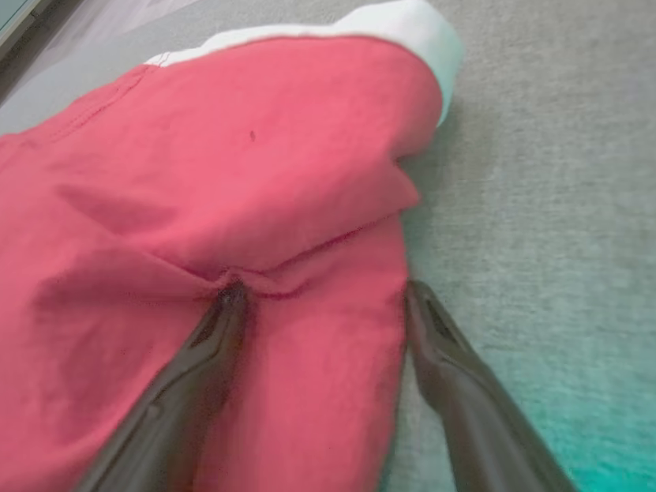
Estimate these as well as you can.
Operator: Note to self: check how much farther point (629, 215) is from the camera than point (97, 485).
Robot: 3.1 cm
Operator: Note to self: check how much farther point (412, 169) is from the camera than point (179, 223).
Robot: 2.3 cm
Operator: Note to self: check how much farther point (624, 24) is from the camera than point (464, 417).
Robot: 4.4 cm
